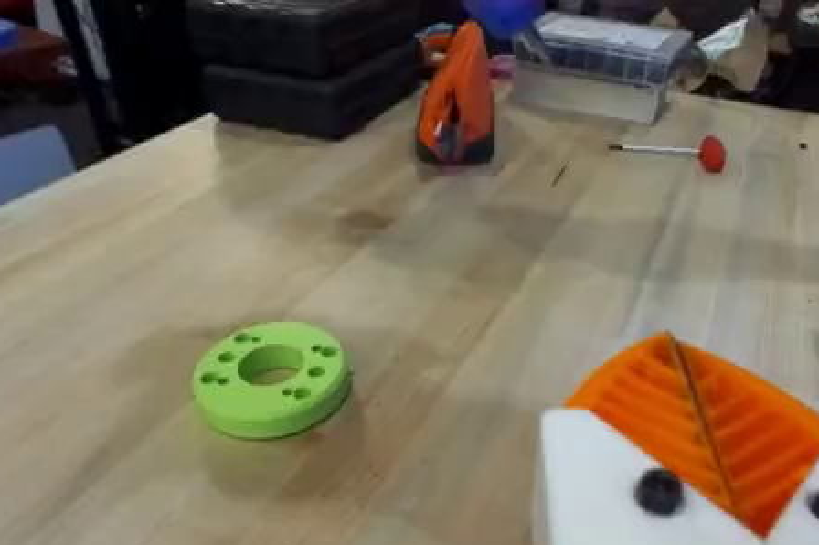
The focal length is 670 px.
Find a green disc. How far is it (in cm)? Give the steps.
Pixel: (273, 383)
Opposite edges: (203, 414), (340, 345)
Apparent size = sqrt((340 - 203)^2 + (414 - 345)^2) = 153 px
Real size ≈ 8.7 cm
Depth = focal length * real size / apparent size = 670 * 8.7 / 153 = 38.1 cm
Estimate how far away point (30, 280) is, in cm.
49.3
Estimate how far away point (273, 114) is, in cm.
72.4
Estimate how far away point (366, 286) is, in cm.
50.8
